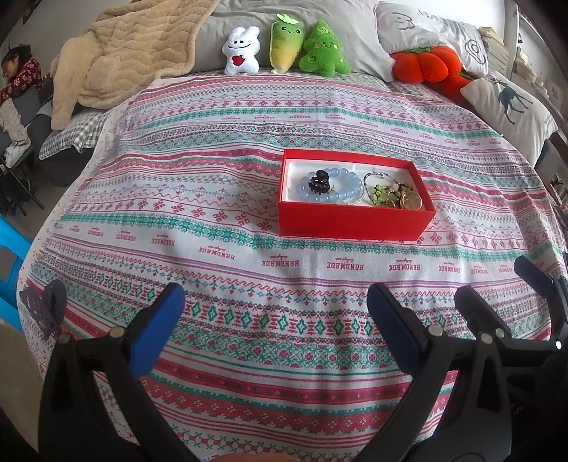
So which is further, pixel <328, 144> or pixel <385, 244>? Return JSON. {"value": "pixel <328, 144>"}
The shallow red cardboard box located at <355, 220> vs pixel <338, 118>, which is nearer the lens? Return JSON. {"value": "shallow red cardboard box located at <355, 220>"}
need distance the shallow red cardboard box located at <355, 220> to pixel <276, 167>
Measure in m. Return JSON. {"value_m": 0.151}
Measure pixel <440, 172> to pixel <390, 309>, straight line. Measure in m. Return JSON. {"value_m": 0.358}
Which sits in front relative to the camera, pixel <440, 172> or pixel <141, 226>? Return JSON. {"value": "pixel <141, 226>"}
